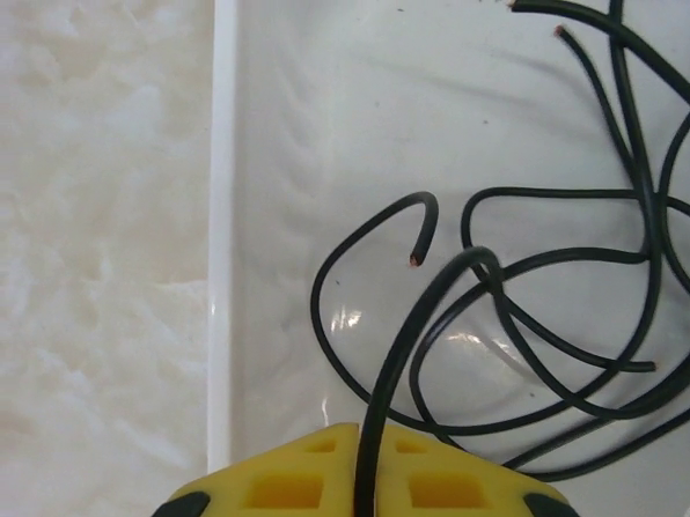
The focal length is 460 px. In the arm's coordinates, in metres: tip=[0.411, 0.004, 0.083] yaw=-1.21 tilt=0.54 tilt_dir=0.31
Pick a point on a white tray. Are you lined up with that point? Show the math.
White tray: pixel (355, 103)
Where the gripper would land: (360, 396)
Offset right in the picture ≈ -0.002 m
Offset up in the picture ≈ 0.103 m
Picture right, in the arm's axes = (cos(yaw), sin(yaw)) = (cos(-1.21), sin(-1.21)) = (0.353, -0.936)
Picture up, in the arm's axes = (-sin(yaw), cos(yaw)) = (0.936, 0.353)
Move = offset right × picture right + offset up × picture up = -0.002 × (0.353, -0.936) + 0.103 × (0.936, 0.353) = (0.096, 0.038) m
Goal = tip + move = (0.411, 0.004) + (0.096, 0.038) = (0.507, 0.042) m
Distance to move = √(0.096² + 0.038²) = 0.103 m
Lined up (within 0.02 m)? 0.103 ≥ 0.02, so no
